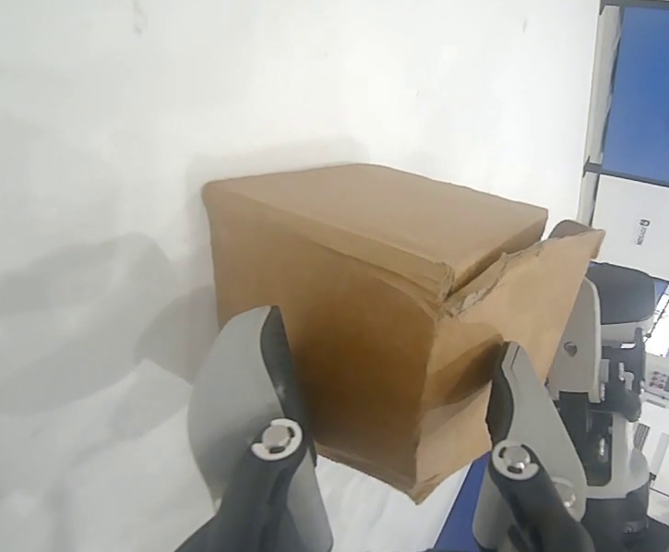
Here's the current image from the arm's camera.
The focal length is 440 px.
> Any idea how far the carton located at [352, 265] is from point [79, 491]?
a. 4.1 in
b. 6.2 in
a.
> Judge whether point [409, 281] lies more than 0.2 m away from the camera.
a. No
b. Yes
a.
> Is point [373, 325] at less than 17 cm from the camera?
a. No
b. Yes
b.
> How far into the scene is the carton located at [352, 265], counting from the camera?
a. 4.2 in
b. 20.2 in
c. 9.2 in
a.
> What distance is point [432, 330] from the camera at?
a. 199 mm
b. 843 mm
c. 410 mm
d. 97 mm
d.
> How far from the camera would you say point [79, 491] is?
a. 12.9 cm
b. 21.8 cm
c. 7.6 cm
a.
